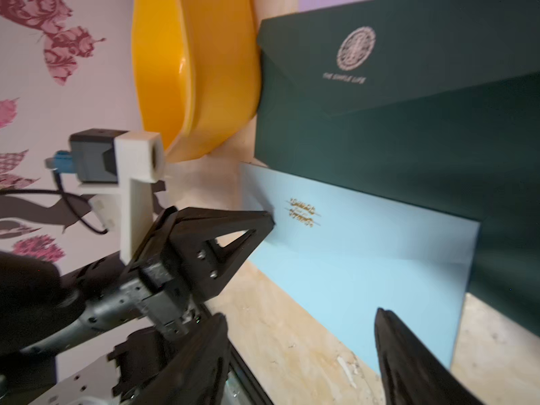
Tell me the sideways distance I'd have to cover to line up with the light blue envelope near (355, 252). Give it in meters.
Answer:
right 0.034 m
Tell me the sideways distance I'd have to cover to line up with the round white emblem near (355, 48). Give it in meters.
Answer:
right 0.028 m
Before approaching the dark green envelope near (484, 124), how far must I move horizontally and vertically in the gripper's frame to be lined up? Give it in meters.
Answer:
right 0.071 m, up 0.071 m
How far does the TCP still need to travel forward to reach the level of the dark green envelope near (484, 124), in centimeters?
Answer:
around 3.0 cm
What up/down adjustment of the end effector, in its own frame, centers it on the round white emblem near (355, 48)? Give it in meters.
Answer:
up 0.099 m
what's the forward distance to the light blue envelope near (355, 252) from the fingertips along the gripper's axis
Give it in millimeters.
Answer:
around 56 mm
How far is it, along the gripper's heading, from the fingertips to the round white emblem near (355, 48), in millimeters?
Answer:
around 81 mm
